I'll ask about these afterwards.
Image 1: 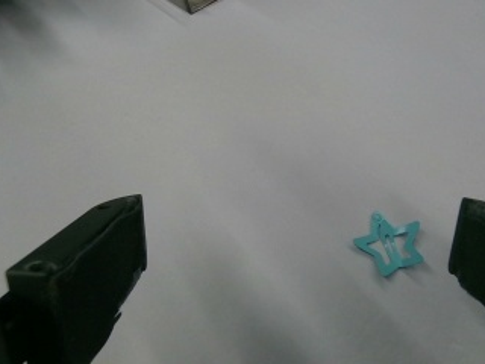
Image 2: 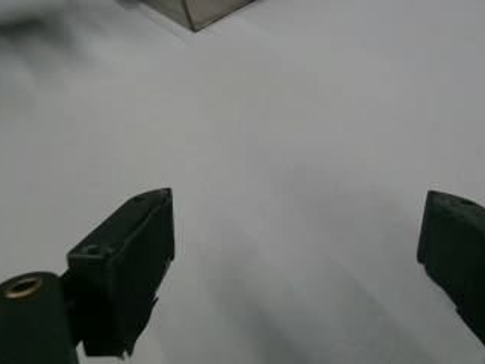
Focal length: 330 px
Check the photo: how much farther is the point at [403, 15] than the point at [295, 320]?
around 12.0 centimeters

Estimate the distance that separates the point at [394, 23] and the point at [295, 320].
around 22.4 centimeters

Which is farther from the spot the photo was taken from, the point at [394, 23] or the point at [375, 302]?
the point at [394, 23]

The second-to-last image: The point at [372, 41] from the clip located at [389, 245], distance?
around 14.8 centimeters

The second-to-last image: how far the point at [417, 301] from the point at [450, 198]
around 5.1 centimeters

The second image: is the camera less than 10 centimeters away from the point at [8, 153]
no

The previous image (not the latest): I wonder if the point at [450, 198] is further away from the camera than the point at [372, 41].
no

